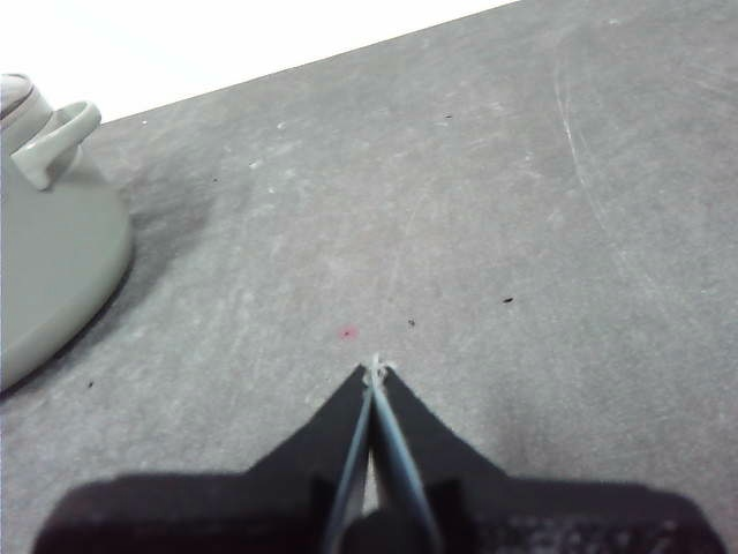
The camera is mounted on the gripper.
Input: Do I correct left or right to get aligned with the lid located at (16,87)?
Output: Left.
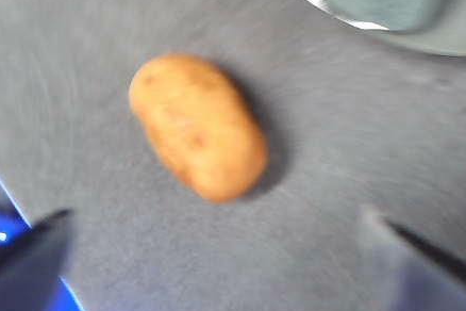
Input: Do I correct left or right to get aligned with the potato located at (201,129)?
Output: Left.
